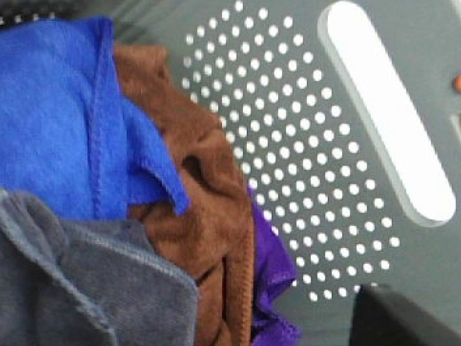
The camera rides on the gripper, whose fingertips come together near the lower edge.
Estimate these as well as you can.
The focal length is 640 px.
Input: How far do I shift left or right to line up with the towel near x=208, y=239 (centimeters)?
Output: 2.4 cm to the right
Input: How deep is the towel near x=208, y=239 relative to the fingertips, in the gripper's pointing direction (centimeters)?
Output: 17.4 cm
